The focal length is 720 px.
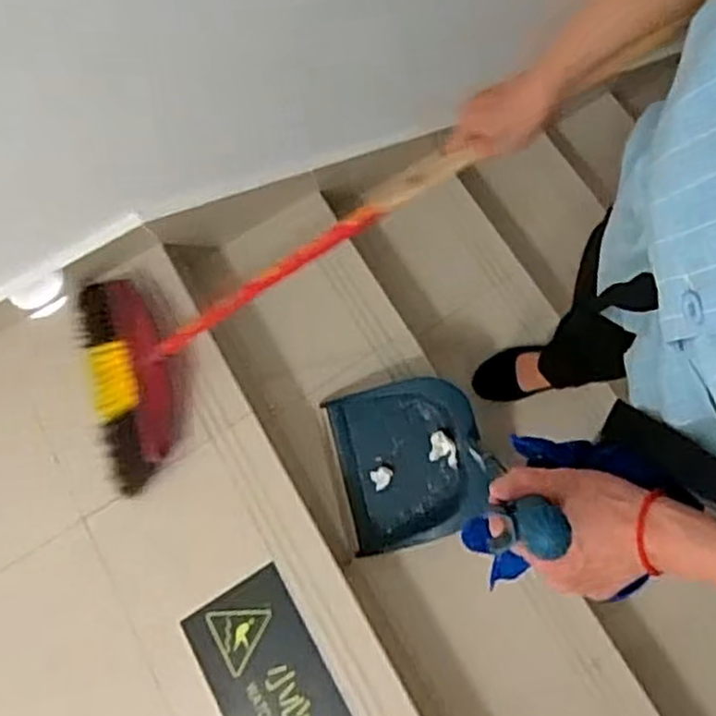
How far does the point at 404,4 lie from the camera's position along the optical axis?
50.5cm

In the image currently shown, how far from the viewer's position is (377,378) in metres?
1.28

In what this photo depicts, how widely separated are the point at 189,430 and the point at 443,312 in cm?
53.2

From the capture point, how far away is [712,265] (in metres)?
0.30

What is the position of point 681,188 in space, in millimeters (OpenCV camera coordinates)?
(147, -77, 306)

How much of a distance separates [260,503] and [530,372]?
1.797ft

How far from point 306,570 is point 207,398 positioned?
29.0 cm

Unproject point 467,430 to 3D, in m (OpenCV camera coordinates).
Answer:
(0.175, 0.107, 1.165)

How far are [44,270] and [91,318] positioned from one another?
0.347 feet

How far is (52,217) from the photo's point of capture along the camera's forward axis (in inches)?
40.03

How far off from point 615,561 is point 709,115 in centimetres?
33.5

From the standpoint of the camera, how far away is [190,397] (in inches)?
44.70

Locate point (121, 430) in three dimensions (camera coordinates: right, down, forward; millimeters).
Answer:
(-343, 94, 1124)

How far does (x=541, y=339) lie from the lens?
55.27 inches

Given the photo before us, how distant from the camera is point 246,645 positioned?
1106 mm

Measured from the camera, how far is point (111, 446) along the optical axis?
3.717 feet

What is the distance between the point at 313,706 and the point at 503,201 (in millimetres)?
1115

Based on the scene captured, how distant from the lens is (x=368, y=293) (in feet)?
4.29
